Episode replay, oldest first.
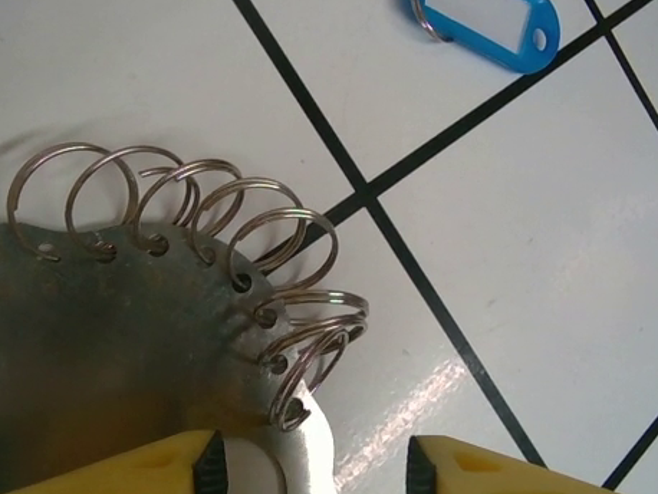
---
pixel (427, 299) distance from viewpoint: 14 centimeters
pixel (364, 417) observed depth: 12 centimeters
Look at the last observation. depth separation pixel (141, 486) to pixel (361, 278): 6 centimeters
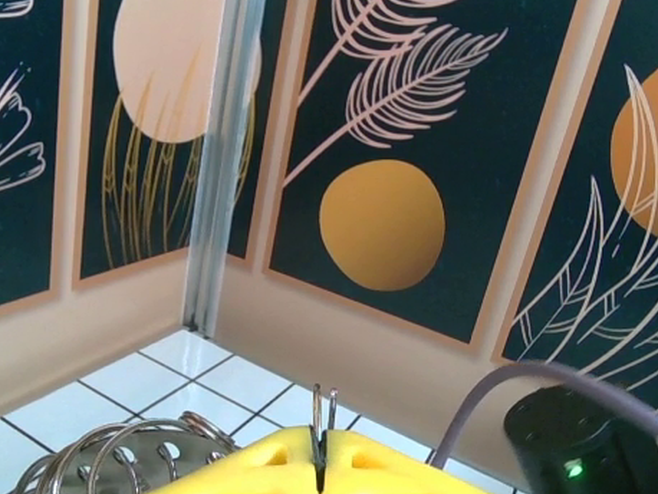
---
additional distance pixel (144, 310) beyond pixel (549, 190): 14 centimeters
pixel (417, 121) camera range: 72 centimeters
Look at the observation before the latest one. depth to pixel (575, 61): 17 centimeters
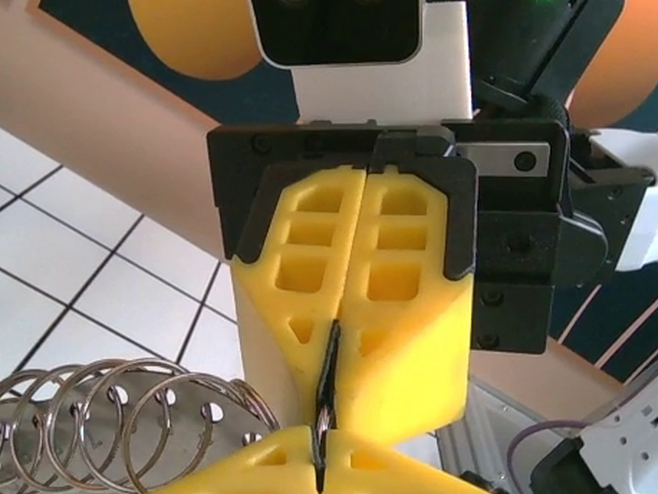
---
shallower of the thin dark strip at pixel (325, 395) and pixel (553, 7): the thin dark strip at pixel (325, 395)
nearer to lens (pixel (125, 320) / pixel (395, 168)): pixel (395, 168)
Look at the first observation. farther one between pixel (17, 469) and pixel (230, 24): pixel (230, 24)
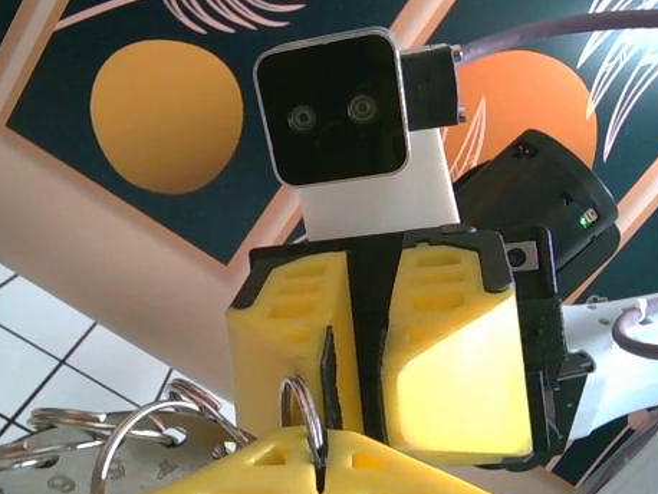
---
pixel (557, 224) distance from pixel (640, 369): 12 centimeters
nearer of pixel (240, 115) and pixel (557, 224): pixel (557, 224)
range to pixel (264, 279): 15 centimeters
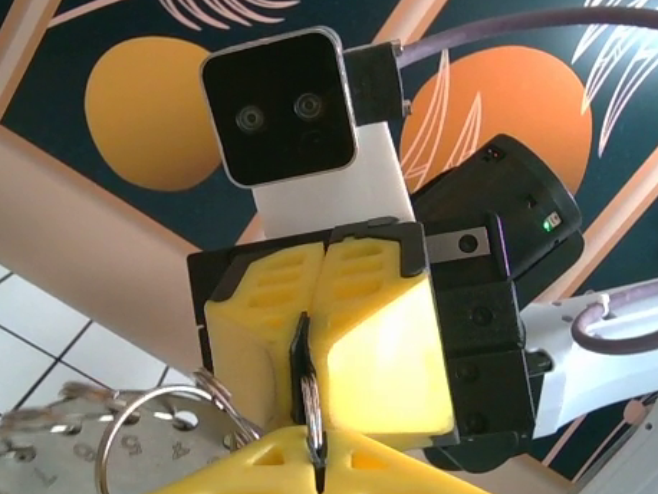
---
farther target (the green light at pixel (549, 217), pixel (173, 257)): pixel (173, 257)
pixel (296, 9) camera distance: 63 centimeters
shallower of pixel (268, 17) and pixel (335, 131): pixel (335, 131)
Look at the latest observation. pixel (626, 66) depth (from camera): 66 centimeters
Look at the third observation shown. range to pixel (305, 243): 13 centimeters
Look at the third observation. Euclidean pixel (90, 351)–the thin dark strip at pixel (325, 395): 39 centimeters
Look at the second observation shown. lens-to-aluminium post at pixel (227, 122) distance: 81 centimeters
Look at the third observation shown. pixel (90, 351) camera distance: 43 centimeters
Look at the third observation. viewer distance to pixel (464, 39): 16 centimeters
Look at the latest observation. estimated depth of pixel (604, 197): 70 centimeters
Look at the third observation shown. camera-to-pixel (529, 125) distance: 16 centimeters
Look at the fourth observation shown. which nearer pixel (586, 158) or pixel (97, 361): pixel (97, 361)
